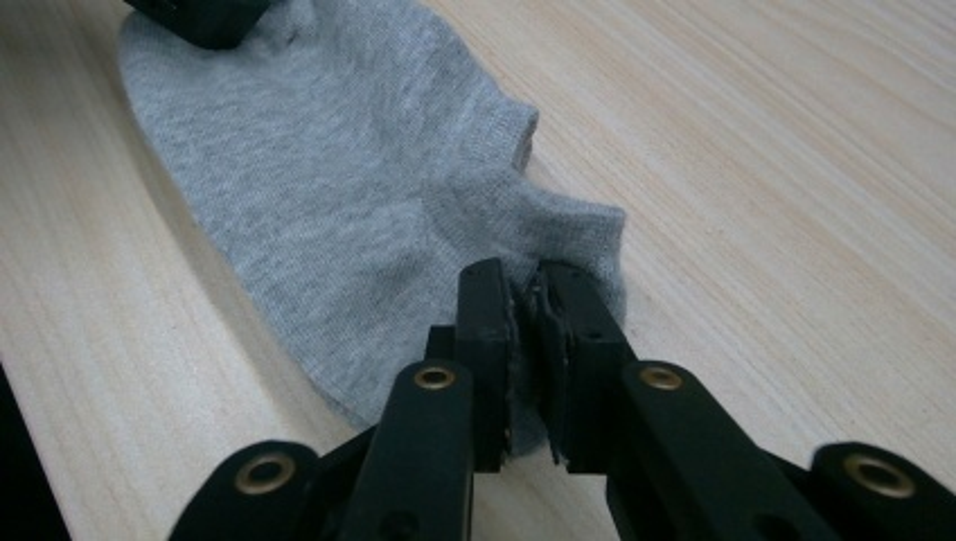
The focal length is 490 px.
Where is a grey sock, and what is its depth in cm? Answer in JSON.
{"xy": [339, 136], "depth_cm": 13.2}
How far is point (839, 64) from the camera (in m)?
0.168
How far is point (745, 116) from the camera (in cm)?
15.5
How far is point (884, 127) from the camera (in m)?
0.156
